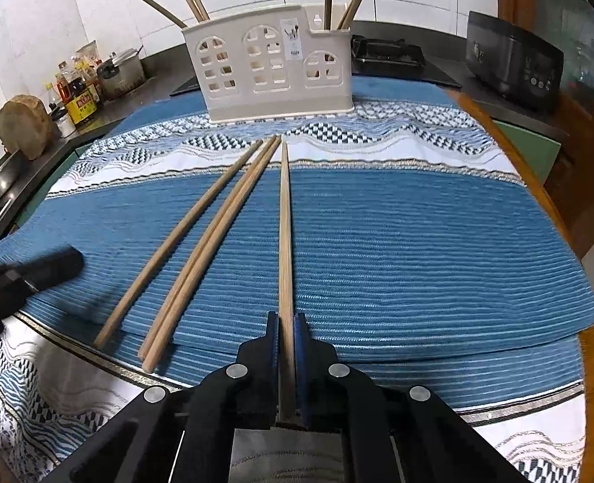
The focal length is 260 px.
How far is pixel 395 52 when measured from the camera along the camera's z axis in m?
0.566

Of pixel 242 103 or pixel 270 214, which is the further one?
pixel 242 103

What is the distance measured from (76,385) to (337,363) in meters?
0.183

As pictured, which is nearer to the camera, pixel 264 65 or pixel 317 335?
pixel 317 335

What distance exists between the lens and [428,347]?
119mm

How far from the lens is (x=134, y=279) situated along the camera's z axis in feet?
0.545

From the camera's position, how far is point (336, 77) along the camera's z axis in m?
0.262

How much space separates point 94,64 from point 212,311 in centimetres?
141.4

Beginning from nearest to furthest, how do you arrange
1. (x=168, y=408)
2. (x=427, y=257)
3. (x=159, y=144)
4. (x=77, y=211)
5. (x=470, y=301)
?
(x=168, y=408)
(x=470, y=301)
(x=427, y=257)
(x=77, y=211)
(x=159, y=144)

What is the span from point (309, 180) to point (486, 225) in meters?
0.147

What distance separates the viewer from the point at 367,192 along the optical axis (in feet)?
0.643

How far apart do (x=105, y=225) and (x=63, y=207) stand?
143 mm

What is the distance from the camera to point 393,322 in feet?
0.429

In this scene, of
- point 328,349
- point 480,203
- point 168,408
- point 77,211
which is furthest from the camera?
point 77,211

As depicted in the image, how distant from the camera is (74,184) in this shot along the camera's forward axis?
0.293m

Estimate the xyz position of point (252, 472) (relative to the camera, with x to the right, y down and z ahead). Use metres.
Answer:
(-0.020, 0.111, 0.090)

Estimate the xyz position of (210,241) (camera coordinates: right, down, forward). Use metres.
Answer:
(-0.059, 0.000, 0.173)

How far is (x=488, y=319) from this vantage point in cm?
12.1

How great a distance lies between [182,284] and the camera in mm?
153

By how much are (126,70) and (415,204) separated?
1161 millimetres

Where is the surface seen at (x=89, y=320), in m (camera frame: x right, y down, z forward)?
(-0.155, 0.058, 0.146)

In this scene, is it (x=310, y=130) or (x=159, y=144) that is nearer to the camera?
(x=310, y=130)
